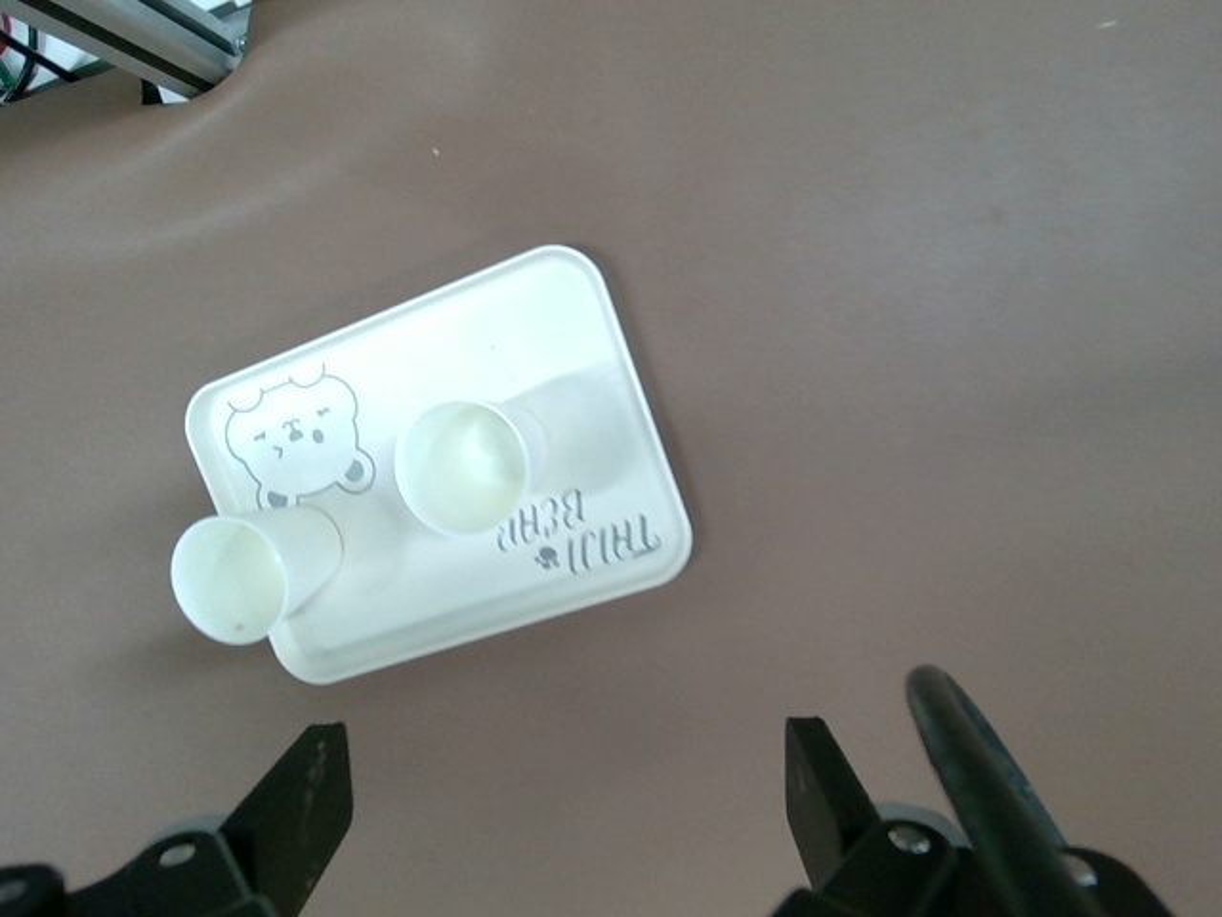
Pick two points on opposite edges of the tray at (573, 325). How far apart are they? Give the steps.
Real span: about 22.3 cm
Opposite edges: (377, 315), (503, 631)
Span in pixels = sqrt((503 - 377)^2 + (631 - 315)^2) = 340 px
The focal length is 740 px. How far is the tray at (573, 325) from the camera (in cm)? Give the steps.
Distance = focal length * real span / span in pixels = 740 * 22.3 / 340 = 48.5 cm
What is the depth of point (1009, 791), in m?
0.097
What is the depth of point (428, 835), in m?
0.528
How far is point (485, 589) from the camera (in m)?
0.493
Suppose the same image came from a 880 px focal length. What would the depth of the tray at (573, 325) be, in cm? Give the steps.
Distance = focal length * real span / span in pixels = 880 * 22.3 / 340 = 57.7 cm
